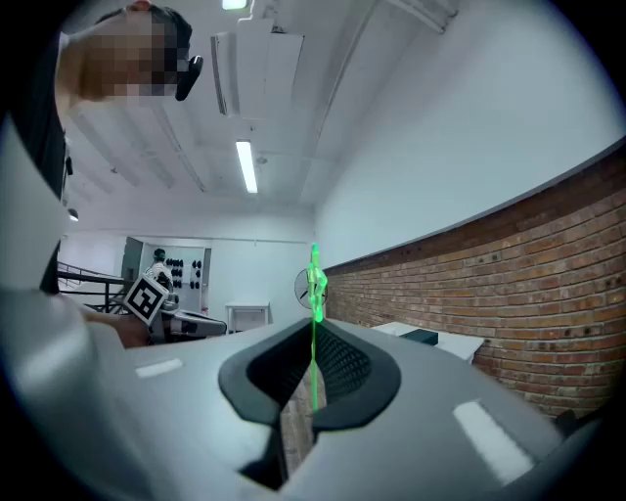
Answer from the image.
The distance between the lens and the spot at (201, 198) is 3.18 metres.
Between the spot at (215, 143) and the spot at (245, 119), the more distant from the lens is the spot at (215, 143).
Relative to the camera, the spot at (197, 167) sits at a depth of 2.43 metres.
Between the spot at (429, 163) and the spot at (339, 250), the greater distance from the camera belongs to the spot at (339, 250).
